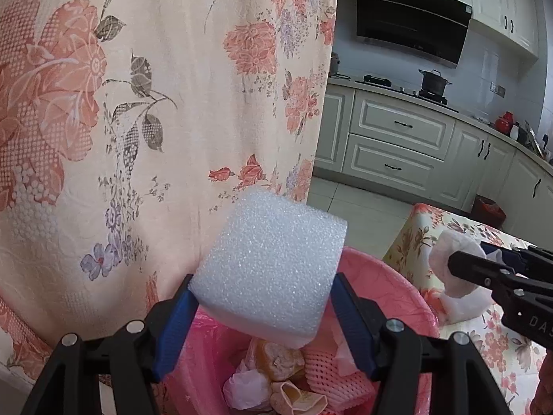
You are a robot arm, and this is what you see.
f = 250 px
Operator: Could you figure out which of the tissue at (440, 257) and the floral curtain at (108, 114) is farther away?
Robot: The tissue.
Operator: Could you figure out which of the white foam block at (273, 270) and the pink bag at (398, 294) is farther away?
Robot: The pink bag.
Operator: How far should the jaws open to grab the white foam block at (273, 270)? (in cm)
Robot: I'd say 6.0 centimeters.
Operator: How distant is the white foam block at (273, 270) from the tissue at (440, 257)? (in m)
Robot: Straight line: 0.129 meters.
